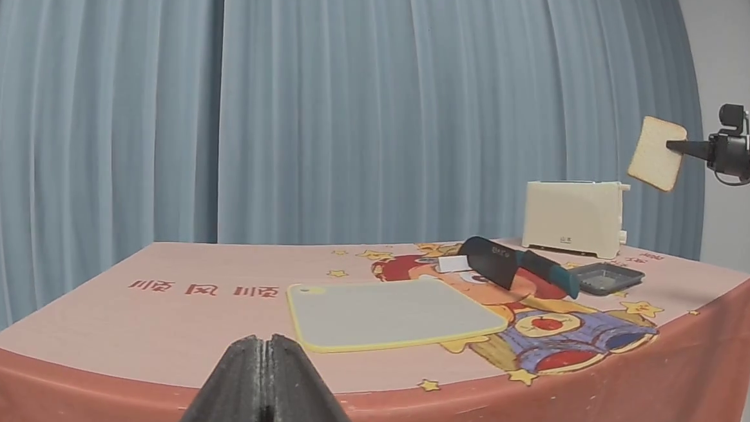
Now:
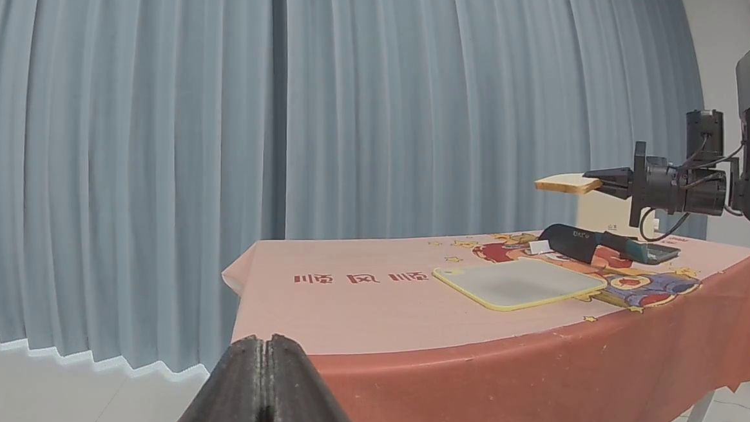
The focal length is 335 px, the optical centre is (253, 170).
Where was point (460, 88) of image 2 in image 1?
[413, 83]
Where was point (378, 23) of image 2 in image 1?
[322, 16]
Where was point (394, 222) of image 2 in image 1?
[336, 226]
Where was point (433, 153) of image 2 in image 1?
[380, 153]
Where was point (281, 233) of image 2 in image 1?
[214, 235]
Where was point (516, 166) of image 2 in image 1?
[479, 167]
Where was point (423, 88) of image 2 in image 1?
[370, 83]
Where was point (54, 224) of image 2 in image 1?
[5, 222]
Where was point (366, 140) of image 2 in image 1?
[308, 140]
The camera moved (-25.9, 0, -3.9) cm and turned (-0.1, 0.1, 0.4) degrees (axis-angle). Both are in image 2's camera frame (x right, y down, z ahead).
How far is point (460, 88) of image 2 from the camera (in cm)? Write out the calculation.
Match in image 1: (413, 83)
Lens distortion: too large to triangulate
Estimated depth ≈ 130.5 cm
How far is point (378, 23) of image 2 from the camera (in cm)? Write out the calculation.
Match in image 1: (322, 16)
Lens distortion: too large to triangulate
Estimated depth ≈ 131.5 cm
